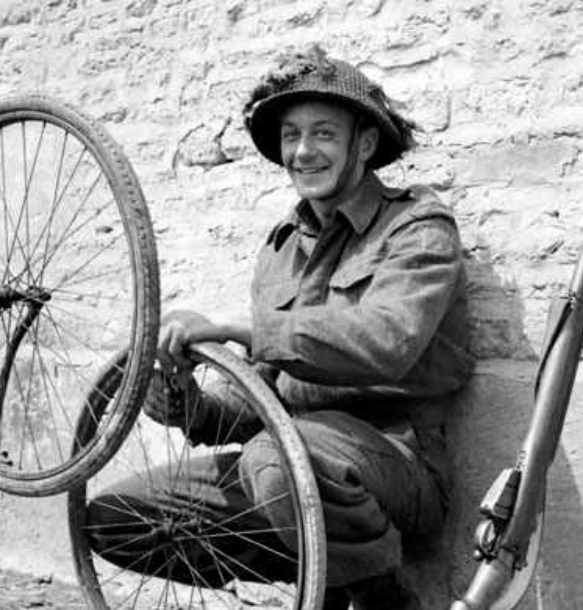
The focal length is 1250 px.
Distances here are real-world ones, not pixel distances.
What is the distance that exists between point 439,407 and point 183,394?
29.9 inches

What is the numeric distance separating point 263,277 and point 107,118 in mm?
1310

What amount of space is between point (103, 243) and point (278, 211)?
2.88 ft

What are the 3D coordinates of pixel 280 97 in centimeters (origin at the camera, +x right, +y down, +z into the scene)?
(-3, -58, 354)

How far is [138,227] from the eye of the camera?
9.89 feet

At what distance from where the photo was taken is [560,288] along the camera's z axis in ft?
11.6

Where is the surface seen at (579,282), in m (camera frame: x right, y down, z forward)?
(0.73, -0.06, 3.23)

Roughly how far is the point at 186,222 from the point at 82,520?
133 centimetres

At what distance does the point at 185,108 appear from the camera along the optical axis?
453cm

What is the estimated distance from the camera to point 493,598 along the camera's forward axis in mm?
2948

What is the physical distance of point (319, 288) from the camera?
359 cm

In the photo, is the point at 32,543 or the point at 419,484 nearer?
the point at 419,484

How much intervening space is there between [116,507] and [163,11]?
77.5 inches

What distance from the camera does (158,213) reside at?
4594mm

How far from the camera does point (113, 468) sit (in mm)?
4618

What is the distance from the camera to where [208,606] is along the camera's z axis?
14.1 ft

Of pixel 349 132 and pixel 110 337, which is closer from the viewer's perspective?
pixel 349 132

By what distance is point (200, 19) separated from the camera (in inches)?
176

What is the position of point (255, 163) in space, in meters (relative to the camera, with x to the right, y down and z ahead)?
(-0.12, -0.48, 4.30)

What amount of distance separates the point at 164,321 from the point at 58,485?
1.67 feet
